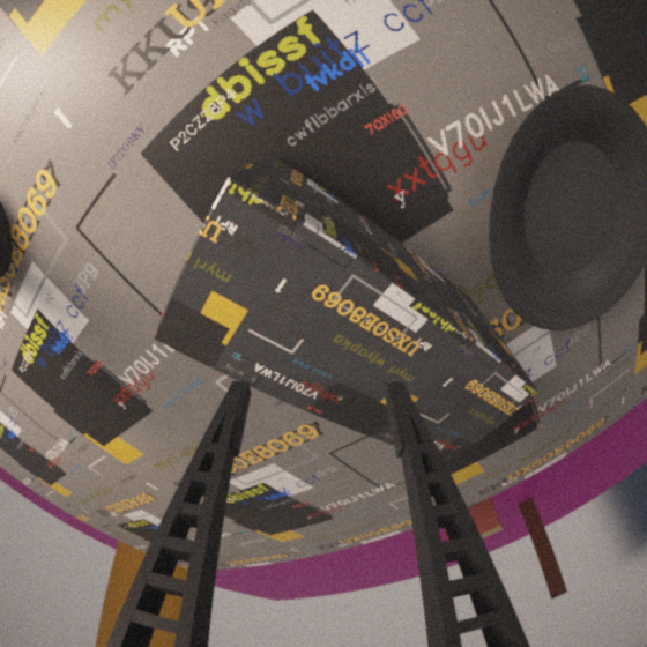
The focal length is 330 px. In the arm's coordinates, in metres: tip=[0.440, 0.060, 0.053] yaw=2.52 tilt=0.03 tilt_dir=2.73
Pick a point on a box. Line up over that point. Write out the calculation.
Box: at (335, 314)
Spot straight below the gripper: (316, 359)
Gap right in the picture ≈ 0.006 m
Gap up in the picture ≈ 0.019 m
Picture right, in the arm's axes = (cos(yaw), sin(yaw)) = (cos(2.52), sin(2.52)) = (-0.813, 0.582)
Picture up, in the arm's axes = (-sin(yaw), cos(yaw)) = (-0.582, -0.813)
Move = gap right · picture right + gap up · picture up = 0.006 · (-0.813, 0.582) + 0.019 · (-0.582, -0.813) = (-0.016, -0.012) m
Goal = tip + move = (0.440, 0.060) + (-0.016, -0.012) = (0.424, 0.048) m
Length of the move = √((-0.016)² + (-0.012)²) = 0.02000 m
Lined up already (within 0.02 m)? 0.02000 ≥ 0.02, so no
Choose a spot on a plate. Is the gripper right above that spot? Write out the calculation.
Plate: at (571, 208)
Spot straight below the gripper: (316, 359)
Gap right in the picture ≈ 0.177 m
Gap up in the picture ≈ 0.050 m
Picture right, in the arm's axes = (cos(yaw), sin(yaw)) = (cos(2.52), sin(2.52)) = (-0.813, 0.582)
Picture up, in the arm's axes = (-sin(yaw), cos(yaw)) = (-0.582, -0.813)
Move = gap right · picture right + gap up · picture up = 0.177 · (-0.813, 0.582) + 0.050 · (-0.582, -0.813) = (-0.173, 0.062) m
Goal = tip + move = (0.440, 0.060) + (-0.173, 0.062) = (0.267, 0.122) m
Length of the move = √((-0.173)² + 0.062²) = 0.184 m
Lined up (within 0.02 m)? 0.184 ≥ 0.02, so no
